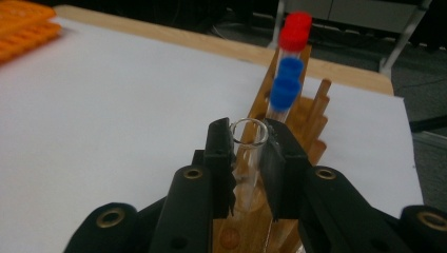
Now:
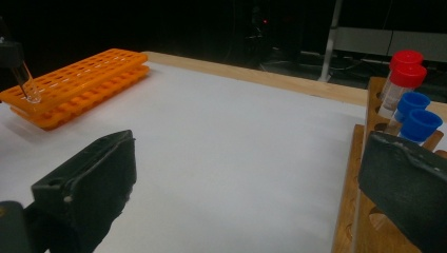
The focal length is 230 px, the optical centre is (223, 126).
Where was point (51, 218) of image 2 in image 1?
on the gripper
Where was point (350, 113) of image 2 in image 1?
hidden
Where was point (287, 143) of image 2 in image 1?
[203, 111]
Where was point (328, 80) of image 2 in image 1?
[279, 45]
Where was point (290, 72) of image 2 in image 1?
[243, 35]
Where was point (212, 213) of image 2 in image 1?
[112, 188]
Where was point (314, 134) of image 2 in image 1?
[232, 100]
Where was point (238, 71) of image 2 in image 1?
[170, 32]
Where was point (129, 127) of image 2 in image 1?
[28, 97]
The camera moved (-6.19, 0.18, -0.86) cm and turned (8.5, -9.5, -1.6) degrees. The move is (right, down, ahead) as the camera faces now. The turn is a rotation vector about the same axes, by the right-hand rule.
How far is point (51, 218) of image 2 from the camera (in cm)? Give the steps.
Match in image 1: it moves with the camera, so can't triangulate
Depth: about 5.6 cm
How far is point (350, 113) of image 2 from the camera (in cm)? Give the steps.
Match in image 1: hidden, so can't triangulate
Depth: about 35.3 cm
